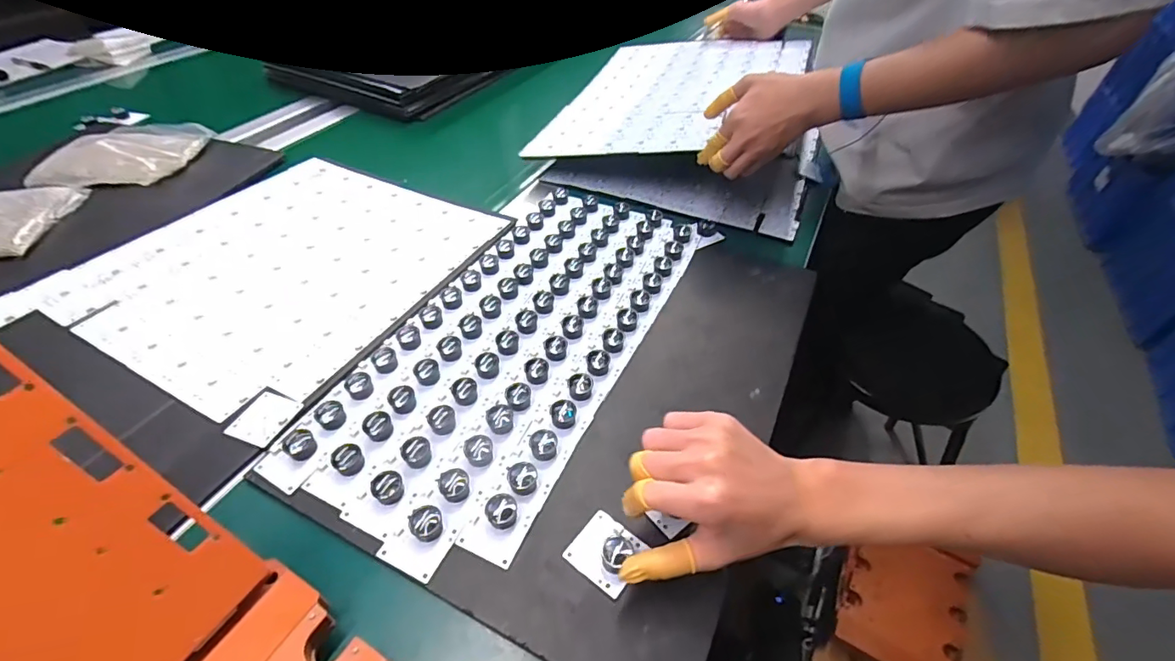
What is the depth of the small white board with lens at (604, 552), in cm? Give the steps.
Opposite edges: (569, 543), (626, 587)
Real span ≈ 5.1 cm
Span in pixels = √((626 - 569)² + (587 - 543)²) = 72 px
Focal length ≈ 510 px
Distance from the camera = focal length × real span / span in pixels = 510 × 5.1 / 72 = 36.1 cm
